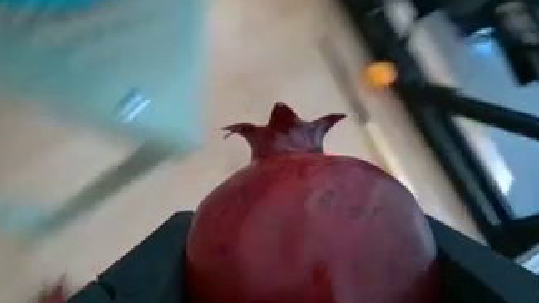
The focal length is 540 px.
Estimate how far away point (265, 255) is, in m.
0.080
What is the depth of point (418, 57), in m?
0.710
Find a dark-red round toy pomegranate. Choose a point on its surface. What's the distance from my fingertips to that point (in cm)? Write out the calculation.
Where the fingertips would meet: at (305, 233), depth ≈ 11.0 cm
Dark-red round toy pomegranate: at (311, 270), depth ≈ 7.9 cm
Forward = object depth - fingertip depth = 7.9 - 11.0 = -3.1 cm
Right of the fingertips ≈ -0.2 cm
Down from the fingertips ≈ 0.0 cm
Straight-line distance = √(forward² + right² + down²) = √((-3.1)² + (-0.2)² + 0.0²) = 3.1 cm
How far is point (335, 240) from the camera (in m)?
0.081
